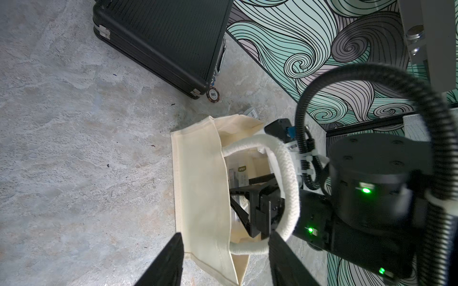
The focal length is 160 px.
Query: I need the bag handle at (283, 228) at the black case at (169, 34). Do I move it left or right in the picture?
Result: Left.
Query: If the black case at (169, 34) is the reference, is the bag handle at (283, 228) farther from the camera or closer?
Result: Closer.
